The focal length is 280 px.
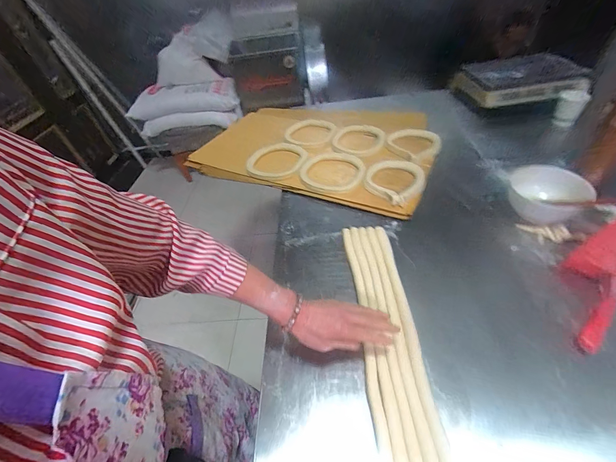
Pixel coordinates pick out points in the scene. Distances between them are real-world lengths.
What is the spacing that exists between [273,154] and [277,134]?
7.72 inches

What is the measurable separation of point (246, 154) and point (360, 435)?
866mm

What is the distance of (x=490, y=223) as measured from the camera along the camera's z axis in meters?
0.654

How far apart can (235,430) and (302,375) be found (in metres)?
0.143

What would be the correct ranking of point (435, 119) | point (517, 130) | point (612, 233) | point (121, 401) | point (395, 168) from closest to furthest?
point (121, 401), point (612, 233), point (395, 168), point (517, 130), point (435, 119)

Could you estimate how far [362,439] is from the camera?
0.405 metres

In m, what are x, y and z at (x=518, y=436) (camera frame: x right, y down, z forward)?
(0.298, 0.292, 0.395)

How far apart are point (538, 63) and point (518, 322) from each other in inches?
32.48

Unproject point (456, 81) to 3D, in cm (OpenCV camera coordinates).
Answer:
(51.1, -51.7, 96.0)

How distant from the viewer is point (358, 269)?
0.610 meters

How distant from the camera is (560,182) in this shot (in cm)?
62.3

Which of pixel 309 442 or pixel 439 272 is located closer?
pixel 309 442

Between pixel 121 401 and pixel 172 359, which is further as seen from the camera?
pixel 172 359

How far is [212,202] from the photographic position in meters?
0.876

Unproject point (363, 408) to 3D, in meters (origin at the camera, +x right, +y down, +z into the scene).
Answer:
(0.085, 0.273, 0.428)

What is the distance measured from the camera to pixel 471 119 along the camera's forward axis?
1.061m

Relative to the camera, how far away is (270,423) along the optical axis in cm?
42.9

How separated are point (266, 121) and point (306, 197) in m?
0.580

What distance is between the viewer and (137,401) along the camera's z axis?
21.1 cm

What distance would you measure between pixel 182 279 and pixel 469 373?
0.463m

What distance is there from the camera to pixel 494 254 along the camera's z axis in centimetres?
59.8

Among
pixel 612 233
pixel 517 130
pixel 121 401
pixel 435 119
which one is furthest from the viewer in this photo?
pixel 435 119

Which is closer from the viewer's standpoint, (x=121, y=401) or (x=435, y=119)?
(x=121, y=401)
